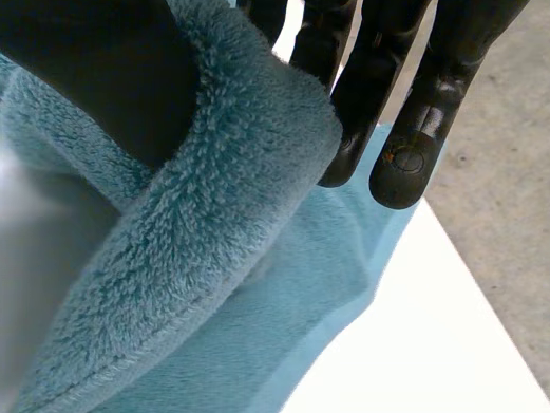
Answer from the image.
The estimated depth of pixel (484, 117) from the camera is 0.591m.
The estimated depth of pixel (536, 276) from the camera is 0.586m.
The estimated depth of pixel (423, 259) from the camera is 0.525m.
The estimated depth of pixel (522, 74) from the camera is 0.561m.
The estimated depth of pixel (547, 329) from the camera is 0.588m.
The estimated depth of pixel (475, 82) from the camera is 0.590m.
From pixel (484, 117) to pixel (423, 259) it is 0.232m.
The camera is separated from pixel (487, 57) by 0.579m.
